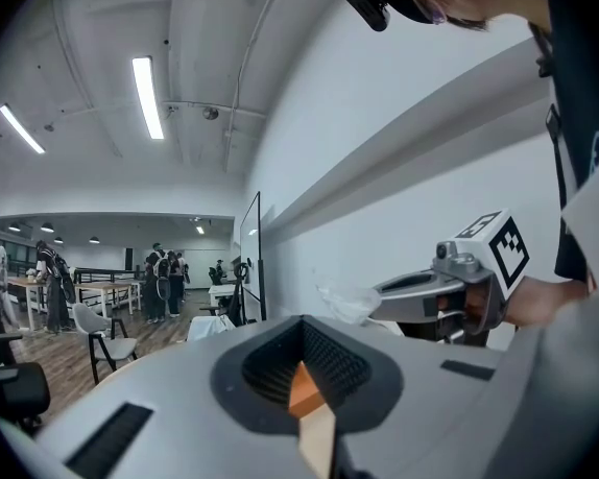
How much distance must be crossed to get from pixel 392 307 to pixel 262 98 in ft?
7.780

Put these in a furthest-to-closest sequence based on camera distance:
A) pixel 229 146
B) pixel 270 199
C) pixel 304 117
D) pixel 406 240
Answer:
1. pixel 229 146
2. pixel 270 199
3. pixel 304 117
4. pixel 406 240

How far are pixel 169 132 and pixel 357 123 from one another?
10.212 feet

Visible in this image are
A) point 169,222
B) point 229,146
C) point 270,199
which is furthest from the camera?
point 169,222

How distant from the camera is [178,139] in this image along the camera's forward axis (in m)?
2.054

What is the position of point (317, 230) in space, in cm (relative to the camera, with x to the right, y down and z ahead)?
(11.9, -6.1, 101.8)

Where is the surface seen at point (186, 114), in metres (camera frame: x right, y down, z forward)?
(-1.619, -1.798, 1.607)

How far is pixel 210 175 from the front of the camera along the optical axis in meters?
2.915

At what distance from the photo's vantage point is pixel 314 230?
1045mm

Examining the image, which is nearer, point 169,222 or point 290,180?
point 290,180

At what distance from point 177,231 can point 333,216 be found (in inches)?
221.53

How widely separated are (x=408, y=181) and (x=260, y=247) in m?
1.019

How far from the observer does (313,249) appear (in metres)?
1.055

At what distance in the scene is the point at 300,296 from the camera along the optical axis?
47.44 inches

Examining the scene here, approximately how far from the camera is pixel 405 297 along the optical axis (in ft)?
0.397

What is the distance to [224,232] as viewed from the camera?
4991 mm

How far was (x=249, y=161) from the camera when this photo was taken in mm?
2636

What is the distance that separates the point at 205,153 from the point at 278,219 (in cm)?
260.1

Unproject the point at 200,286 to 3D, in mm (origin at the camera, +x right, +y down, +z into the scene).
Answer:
(-3336, 1589, 4713)

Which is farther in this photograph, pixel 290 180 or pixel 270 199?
pixel 270 199

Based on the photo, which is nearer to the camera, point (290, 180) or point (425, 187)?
point (425, 187)

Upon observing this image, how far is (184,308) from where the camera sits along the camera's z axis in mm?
3544

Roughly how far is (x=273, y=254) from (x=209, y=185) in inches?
90.03
